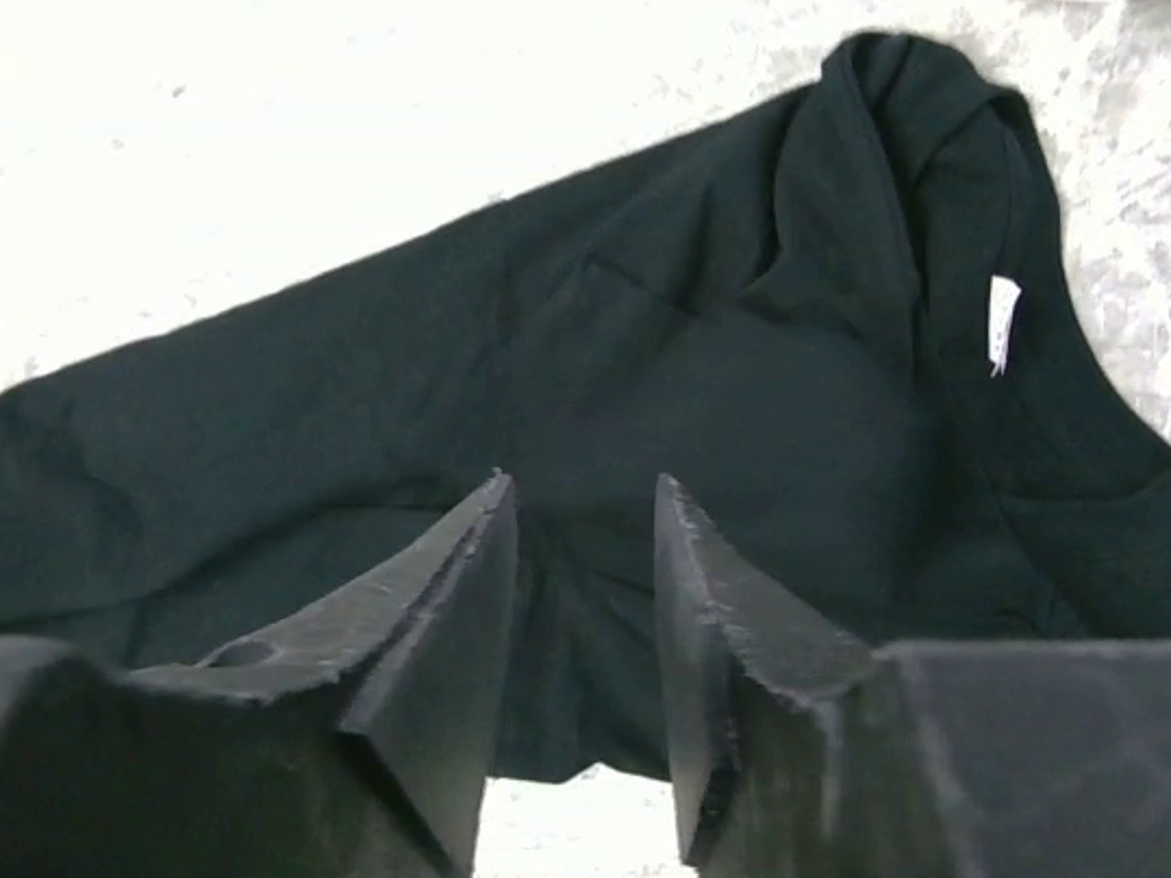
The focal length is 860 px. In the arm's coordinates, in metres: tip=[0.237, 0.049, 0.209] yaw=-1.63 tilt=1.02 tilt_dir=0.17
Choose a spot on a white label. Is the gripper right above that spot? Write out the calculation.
White label: at (1002, 290)
Where the gripper would land: (777, 492)
Error right in the picture: about 0.083 m
Error up in the picture: about 0.072 m
Picture right, in the arm's axes = (cos(yaw), sin(yaw)) = (cos(-1.63), sin(-1.63)) = (-0.059, -0.998)
Picture up, in the arm's axes = (-sin(yaw), cos(yaw)) = (0.998, -0.059)
Move = error right * picture right + error up * picture up = 0.083 * (-0.059, -0.998) + 0.072 * (0.998, -0.059) = (0.067, -0.087) m
Target = tip + move = (0.237, 0.049) + (0.067, -0.087) = (0.304, -0.038) m
Length of the move = sqrt(0.067^2 + (-0.087)^2) = 0.110 m
Lined up (within 0.02 m)? 0.110 >= 0.02, so no
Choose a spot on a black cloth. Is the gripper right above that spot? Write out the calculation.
Black cloth: at (737, 309)
Where the gripper would land: (777, 492)
Error right in the picture: about -0.015 m
Error up in the picture: about 0.073 m
Picture right, in the arm's axes = (cos(yaw), sin(yaw)) = (cos(-1.63), sin(-1.63)) = (-0.059, -0.998)
Picture up, in the arm's axes = (-sin(yaw), cos(yaw)) = (0.998, -0.059)
Move = error right * picture right + error up * picture up = -0.015 * (-0.059, -0.998) + 0.073 * (0.998, -0.059) = (0.074, 0.011) m
Target = tip + move = (0.237, 0.049) + (0.074, 0.011) = (0.311, 0.060) m
Length of the move = sqrt(0.074^2 + 0.011^2) = 0.075 m
Lined up (within 0.02 m)? 0.075 >= 0.02, so no
